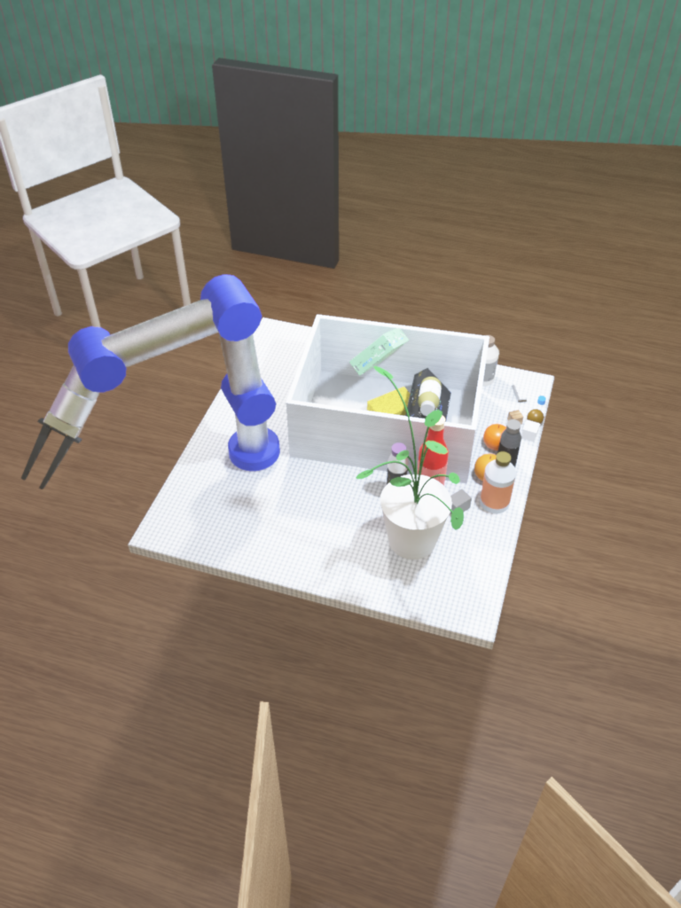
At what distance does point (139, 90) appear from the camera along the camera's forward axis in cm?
453.0

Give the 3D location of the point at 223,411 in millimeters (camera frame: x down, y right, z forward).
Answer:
(-99, -275, 2103)

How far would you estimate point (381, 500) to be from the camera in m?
1.753

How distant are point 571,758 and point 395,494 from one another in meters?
1.032

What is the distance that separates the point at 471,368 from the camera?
209.0 centimetres

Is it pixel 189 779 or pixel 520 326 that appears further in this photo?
pixel 520 326

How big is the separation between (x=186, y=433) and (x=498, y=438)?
145.8cm

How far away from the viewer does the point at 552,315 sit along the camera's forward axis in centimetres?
357.0

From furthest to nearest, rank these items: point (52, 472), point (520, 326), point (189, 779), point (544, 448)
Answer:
1. point (520, 326)
2. point (544, 448)
3. point (189, 779)
4. point (52, 472)

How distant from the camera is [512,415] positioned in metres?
2.055

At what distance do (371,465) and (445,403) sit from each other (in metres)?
0.246

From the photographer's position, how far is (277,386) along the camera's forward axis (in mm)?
2163

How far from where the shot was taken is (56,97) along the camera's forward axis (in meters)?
3.065

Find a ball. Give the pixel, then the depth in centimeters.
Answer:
[536, 416], 204.0 centimeters

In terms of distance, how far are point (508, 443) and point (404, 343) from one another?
1.172ft

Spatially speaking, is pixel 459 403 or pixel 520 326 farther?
pixel 520 326

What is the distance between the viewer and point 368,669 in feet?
8.206

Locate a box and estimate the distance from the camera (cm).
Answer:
(379, 350), 188.6 cm

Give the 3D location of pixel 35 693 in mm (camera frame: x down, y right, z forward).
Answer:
(660, -840, 2452)
